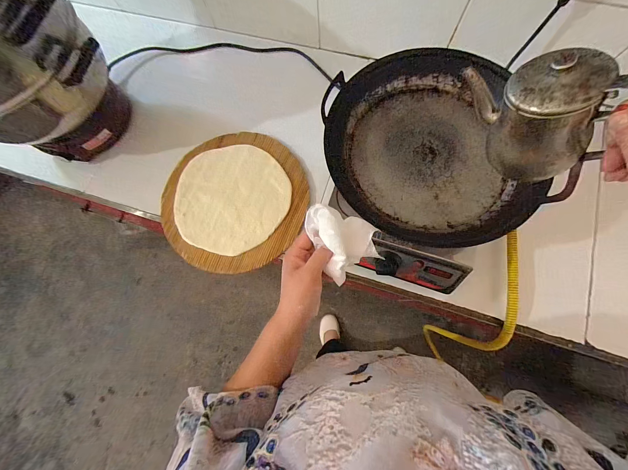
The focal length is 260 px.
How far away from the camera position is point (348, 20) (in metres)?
0.67

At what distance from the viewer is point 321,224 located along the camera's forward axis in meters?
0.32

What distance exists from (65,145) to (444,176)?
0.86 metres

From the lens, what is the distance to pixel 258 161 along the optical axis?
66.7cm

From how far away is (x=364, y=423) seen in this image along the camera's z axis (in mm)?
214

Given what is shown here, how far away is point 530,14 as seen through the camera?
515mm

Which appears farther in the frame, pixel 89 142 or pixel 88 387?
pixel 89 142

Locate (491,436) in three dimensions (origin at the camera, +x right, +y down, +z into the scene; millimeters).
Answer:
(132, 150, 196)

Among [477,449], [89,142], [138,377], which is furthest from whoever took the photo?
[89,142]

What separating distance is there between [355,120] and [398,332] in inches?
43.25

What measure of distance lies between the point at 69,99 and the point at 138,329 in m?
0.49

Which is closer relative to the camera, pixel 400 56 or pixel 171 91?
pixel 400 56

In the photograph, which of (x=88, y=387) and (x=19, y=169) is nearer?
(x=88, y=387)

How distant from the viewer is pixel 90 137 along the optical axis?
0.66m

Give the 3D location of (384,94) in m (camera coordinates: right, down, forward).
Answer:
(0.143, -0.283, 0.531)

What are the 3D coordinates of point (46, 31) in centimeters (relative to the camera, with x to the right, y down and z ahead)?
(-47.5, -36.2, 46.9)

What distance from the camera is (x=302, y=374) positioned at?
13.74 inches

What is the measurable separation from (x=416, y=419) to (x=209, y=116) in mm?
959

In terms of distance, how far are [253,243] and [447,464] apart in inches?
20.20

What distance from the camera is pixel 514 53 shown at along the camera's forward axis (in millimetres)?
567

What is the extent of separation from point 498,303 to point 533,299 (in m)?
0.07

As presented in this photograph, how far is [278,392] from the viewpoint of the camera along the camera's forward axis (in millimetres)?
327

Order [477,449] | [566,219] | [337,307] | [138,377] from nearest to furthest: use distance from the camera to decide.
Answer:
[477,449], [138,377], [566,219], [337,307]
